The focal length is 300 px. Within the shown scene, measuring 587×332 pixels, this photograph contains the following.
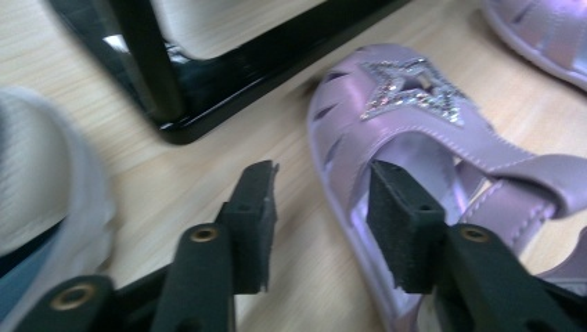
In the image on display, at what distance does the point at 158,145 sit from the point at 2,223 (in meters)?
0.068

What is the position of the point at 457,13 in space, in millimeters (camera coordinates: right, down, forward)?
(123, -116, 225)

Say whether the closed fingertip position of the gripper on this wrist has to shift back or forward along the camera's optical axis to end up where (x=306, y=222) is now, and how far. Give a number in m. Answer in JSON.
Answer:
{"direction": "forward", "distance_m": 0.021}

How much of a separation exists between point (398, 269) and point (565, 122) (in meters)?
0.181

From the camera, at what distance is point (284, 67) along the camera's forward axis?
166 millimetres

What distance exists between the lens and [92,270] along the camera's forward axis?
10.9 centimetres

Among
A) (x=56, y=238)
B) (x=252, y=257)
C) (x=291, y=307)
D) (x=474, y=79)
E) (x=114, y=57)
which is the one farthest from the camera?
(x=474, y=79)

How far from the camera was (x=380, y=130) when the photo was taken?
0.318 feet

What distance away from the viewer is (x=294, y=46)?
0.172 metres

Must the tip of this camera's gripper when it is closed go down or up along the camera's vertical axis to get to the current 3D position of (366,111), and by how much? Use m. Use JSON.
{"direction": "up", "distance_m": 0.027}

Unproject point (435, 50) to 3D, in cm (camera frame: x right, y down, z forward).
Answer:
(9.5, -7.8, 20.1)

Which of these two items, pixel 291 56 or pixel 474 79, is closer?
pixel 291 56

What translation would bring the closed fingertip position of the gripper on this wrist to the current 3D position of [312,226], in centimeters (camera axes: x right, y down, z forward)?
(-0.1, 1.9, 2.1)

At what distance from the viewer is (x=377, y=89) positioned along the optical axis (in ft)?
0.372

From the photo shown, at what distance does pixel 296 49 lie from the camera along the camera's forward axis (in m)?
0.172

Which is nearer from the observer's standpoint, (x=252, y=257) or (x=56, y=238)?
(x=252, y=257)

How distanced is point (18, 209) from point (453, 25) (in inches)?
10.32

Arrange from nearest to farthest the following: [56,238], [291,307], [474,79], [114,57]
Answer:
[56,238]
[291,307]
[114,57]
[474,79]

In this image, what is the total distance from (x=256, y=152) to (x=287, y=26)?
84 millimetres

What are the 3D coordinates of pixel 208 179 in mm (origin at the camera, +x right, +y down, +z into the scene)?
(-40, 6, 139)

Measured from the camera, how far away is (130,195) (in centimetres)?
13.1

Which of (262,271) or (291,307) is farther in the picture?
(291,307)

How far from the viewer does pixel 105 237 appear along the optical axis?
117 millimetres

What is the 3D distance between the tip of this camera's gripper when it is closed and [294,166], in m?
0.036

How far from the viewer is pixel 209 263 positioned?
0.197ft

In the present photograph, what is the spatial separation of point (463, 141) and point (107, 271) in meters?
0.136
